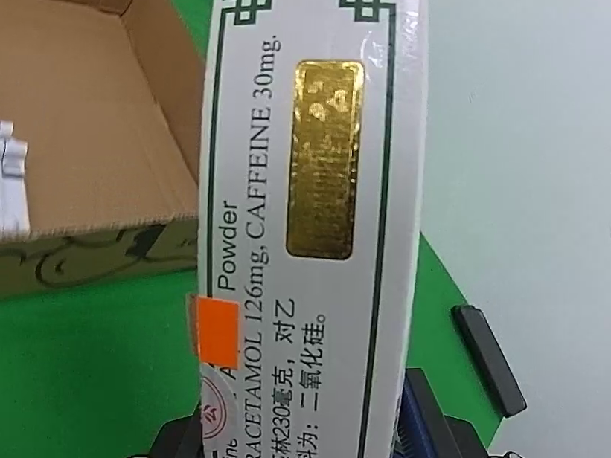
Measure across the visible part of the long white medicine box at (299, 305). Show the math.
Physical size ~ 3.5 cm
Edges: (200, 300), (409, 312)
Size in pixels = sqrt((409 - 200)**2 + (312 - 300)**2) = 209 px
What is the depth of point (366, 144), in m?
0.066
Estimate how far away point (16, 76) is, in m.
0.275
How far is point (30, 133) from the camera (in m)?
0.263
